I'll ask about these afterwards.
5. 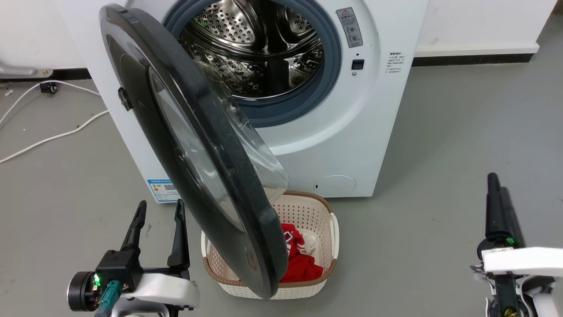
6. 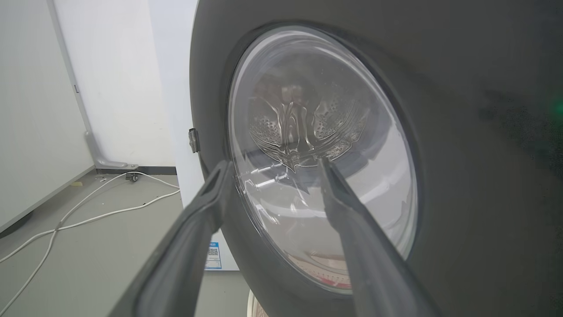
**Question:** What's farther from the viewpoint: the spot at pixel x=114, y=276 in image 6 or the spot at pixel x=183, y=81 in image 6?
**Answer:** spot at pixel x=114, y=276 in image 6

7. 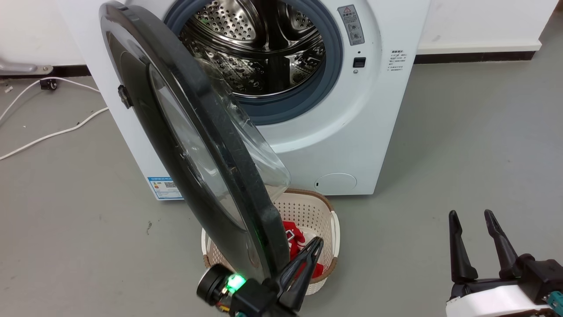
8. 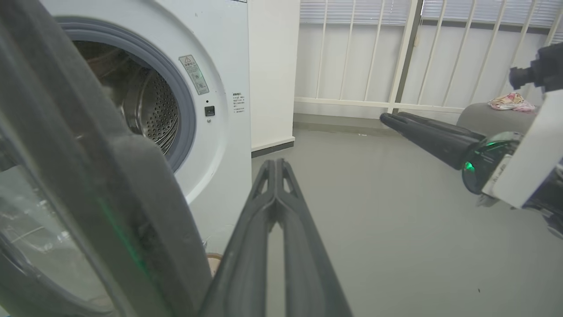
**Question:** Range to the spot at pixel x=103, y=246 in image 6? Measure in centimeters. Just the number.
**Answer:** 73.9

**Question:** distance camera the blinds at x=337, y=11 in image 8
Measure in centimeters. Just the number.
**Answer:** 165.3

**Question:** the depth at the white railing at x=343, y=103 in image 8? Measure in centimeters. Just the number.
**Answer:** 194.3

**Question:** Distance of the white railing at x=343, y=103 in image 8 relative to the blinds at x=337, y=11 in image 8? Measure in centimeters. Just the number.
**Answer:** 71.9

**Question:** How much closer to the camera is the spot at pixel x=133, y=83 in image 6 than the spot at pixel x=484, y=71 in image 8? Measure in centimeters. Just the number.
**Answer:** 60.7

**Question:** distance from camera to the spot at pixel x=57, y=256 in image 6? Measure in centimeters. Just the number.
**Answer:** 68.5

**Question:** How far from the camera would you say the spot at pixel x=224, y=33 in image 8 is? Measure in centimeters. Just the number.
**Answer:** 43.9

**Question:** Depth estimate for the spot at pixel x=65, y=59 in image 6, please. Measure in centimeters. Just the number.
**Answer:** 88.4

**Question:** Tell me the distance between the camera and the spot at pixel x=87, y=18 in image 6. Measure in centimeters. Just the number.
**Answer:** 84.3

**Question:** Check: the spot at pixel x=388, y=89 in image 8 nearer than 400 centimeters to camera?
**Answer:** Yes

